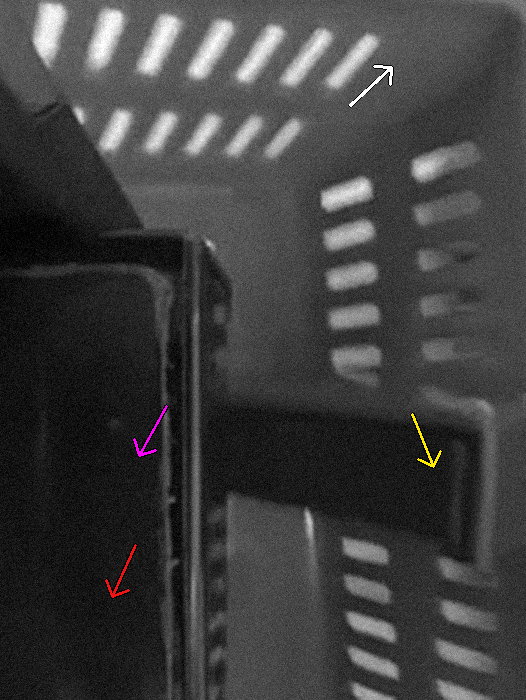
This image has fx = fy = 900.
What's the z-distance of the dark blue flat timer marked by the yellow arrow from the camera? 9.5 centimetres
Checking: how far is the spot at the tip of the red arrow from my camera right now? 7.3 centimetres
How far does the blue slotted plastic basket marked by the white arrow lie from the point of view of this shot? 13.3 centimetres
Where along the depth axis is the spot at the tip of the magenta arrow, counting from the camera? 7.4 centimetres
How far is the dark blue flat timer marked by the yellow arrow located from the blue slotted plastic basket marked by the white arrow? 6.5 centimetres
